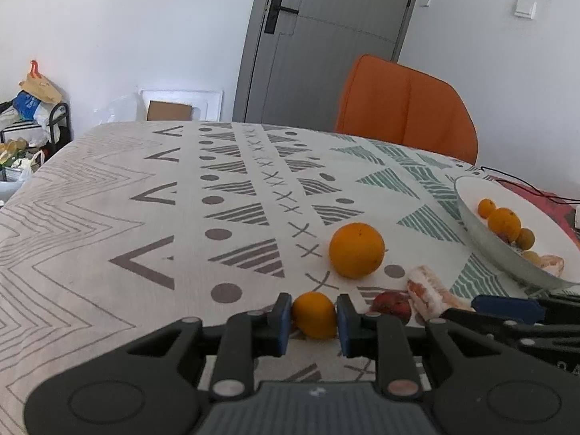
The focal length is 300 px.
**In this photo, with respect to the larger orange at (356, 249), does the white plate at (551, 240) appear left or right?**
Right

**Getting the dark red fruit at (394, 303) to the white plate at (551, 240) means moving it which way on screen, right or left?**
Right

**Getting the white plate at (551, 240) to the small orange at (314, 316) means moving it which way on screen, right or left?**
Left

